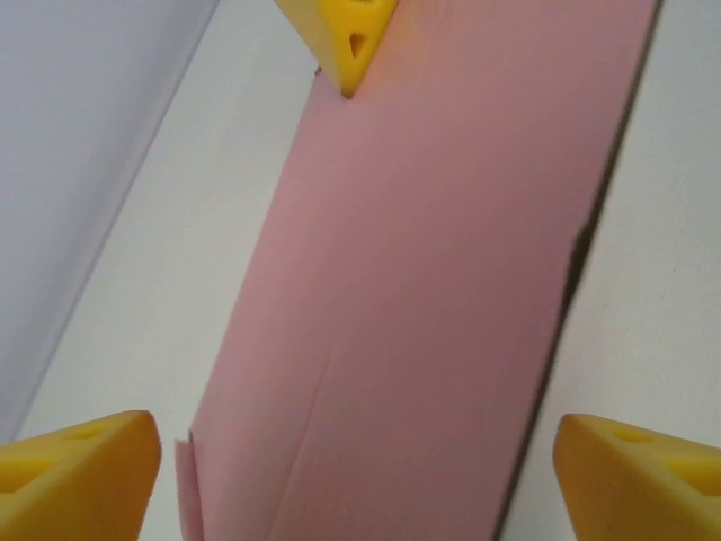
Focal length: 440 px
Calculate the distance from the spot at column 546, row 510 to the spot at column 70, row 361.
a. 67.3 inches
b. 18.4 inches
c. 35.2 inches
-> b
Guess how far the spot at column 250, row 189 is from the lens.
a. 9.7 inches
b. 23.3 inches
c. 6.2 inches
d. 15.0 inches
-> d
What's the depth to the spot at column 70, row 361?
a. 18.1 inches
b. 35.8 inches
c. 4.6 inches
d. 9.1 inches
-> a
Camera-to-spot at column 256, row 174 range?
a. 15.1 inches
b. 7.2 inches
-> a
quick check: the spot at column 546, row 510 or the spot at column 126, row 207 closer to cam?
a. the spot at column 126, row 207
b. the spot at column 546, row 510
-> b
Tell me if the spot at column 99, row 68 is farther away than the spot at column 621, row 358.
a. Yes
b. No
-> a
